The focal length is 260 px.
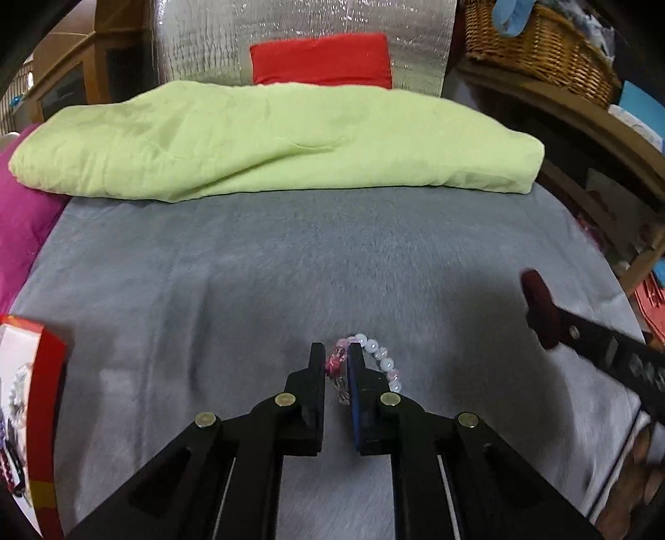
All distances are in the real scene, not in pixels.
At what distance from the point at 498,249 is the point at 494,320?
97 mm

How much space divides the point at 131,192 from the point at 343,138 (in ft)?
0.870

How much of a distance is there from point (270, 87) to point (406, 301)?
0.470 meters

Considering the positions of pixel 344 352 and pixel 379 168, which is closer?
pixel 344 352

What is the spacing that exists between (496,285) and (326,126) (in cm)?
24.9

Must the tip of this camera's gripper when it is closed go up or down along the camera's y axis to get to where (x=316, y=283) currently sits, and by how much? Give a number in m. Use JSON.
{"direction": "up", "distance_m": 0.036}

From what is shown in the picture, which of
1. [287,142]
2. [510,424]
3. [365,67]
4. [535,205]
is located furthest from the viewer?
[365,67]

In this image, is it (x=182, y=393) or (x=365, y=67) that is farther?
(x=365, y=67)

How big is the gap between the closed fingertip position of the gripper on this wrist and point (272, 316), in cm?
5.4

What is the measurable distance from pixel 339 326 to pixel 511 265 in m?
0.187

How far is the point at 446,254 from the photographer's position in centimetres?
21.0

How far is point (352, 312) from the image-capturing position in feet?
0.553

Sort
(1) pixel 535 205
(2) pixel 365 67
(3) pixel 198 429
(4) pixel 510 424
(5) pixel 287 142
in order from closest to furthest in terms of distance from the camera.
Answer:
(3) pixel 198 429 < (4) pixel 510 424 < (5) pixel 287 142 < (1) pixel 535 205 < (2) pixel 365 67

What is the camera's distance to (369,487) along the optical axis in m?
0.099

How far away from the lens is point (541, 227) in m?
0.269

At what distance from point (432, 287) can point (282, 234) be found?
0.132m

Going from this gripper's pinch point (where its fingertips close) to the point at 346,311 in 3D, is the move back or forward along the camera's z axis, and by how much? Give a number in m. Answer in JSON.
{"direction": "forward", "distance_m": 0.038}

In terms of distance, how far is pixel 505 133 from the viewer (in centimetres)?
26.6

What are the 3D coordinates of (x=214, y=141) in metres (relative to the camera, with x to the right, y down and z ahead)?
(-0.132, -0.162, 0.232)

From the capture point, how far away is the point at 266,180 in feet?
0.848

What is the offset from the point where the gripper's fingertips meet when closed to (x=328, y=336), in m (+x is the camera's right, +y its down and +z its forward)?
(-0.002, -0.003, 0.026)

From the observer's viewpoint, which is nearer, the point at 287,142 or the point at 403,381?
the point at 403,381

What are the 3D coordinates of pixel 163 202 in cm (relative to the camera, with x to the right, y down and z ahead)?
(-21.0, -10.4, 25.6)

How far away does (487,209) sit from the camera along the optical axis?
270 millimetres

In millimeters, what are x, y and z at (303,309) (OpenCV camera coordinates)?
(-19, 16, 169)

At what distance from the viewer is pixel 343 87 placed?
1.031 feet

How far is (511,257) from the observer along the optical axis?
0.714ft
